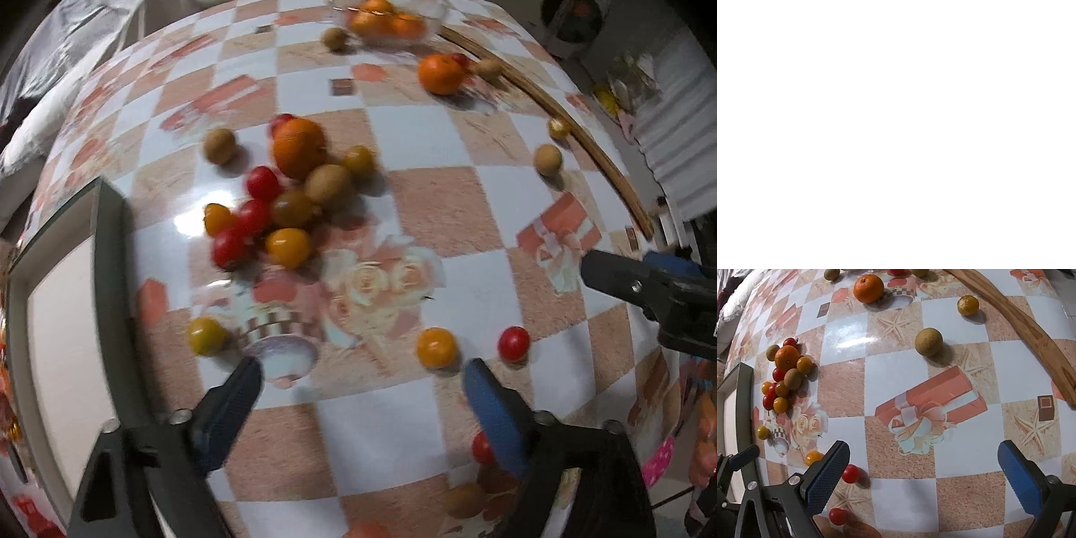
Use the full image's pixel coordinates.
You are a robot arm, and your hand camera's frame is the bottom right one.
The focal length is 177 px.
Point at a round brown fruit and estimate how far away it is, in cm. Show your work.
Pixel: (929, 341)
Endpoints: (918, 353), (938, 331)
Span in pixels = sqrt((938 - 918)^2 + (353 - 331)^2) = 30 px
Physical span: about 2.7 cm
Depth = focal length * physical span / span in pixels = 177 * 2.7 / 30 = 15.9 cm
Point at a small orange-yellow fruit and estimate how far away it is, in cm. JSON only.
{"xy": [968, 305], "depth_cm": 15.9}
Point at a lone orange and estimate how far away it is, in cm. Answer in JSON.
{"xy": [868, 289], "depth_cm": 17.3}
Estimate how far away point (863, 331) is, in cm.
19.0
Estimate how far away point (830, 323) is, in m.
0.20
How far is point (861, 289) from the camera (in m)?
0.17
